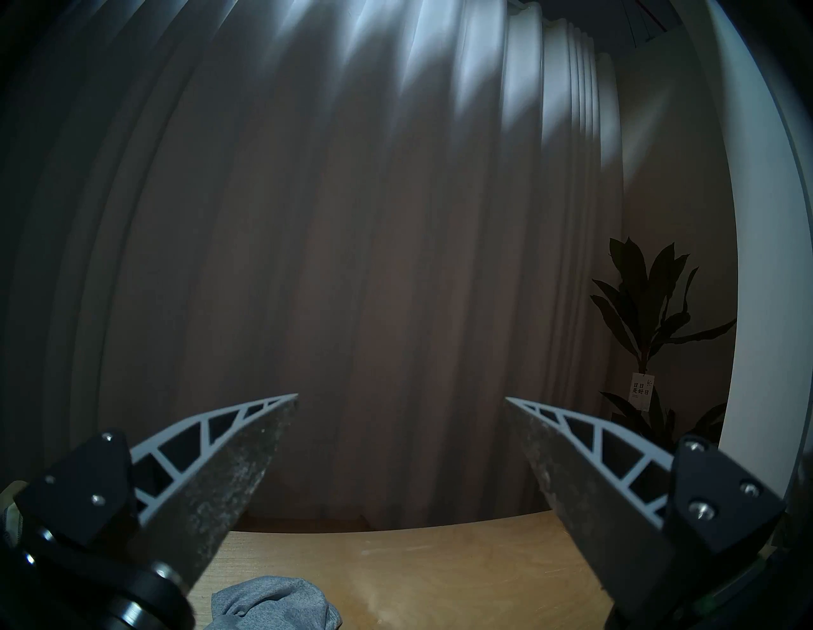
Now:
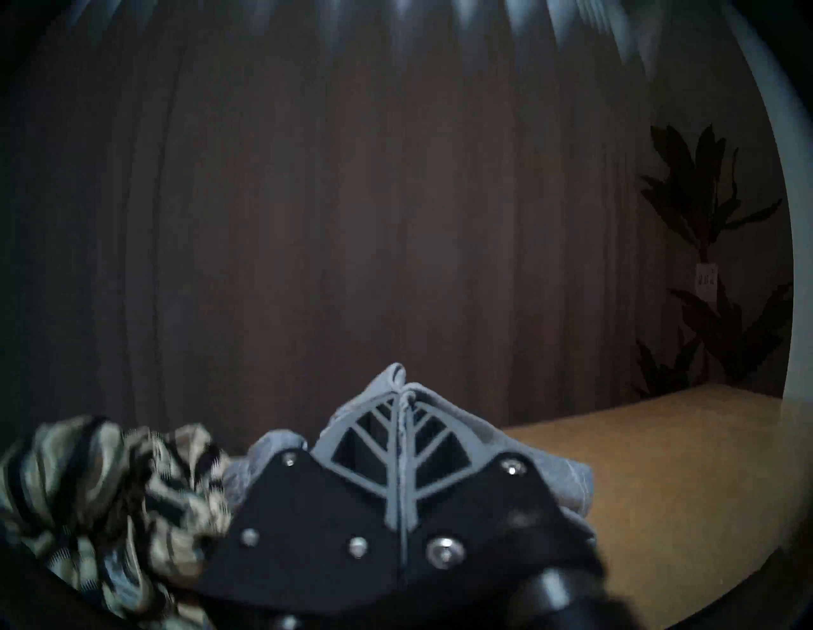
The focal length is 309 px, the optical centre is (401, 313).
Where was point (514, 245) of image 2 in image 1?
[462, 330]
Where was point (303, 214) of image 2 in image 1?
[267, 267]
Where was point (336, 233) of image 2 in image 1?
[295, 290]
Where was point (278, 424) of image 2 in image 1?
hidden
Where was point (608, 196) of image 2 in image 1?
[559, 296]
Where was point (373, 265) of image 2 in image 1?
[326, 326]
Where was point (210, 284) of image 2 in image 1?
[160, 317]
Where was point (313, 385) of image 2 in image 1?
hidden
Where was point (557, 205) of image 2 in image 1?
[509, 299]
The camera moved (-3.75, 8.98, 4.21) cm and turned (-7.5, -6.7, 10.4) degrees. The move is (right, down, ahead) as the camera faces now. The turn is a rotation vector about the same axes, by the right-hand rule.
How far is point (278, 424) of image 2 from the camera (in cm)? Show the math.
Match in image 1: hidden, so can't triangulate
Depth by eye ≈ 83.7 cm
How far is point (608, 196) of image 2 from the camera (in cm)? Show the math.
Match in image 1: (559, 296)
Lens distortion: too large to triangulate
Depth by eye ≈ 105.1 cm
